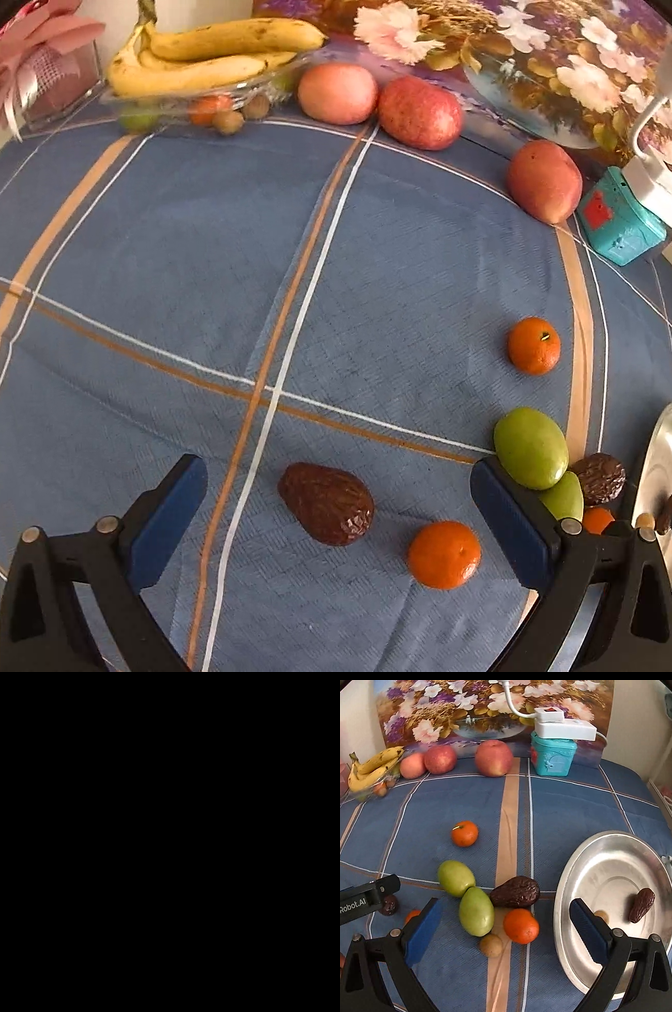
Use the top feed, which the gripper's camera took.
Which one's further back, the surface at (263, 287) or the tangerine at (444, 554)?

surface at (263, 287)

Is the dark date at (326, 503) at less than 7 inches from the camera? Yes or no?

Yes.

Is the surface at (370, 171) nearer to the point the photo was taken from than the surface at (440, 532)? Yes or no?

No.

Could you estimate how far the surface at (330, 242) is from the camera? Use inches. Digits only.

7.8

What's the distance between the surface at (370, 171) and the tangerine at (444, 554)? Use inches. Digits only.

10.1

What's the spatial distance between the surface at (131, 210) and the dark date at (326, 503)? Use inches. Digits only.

9.3

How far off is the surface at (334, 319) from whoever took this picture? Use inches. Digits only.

7.0

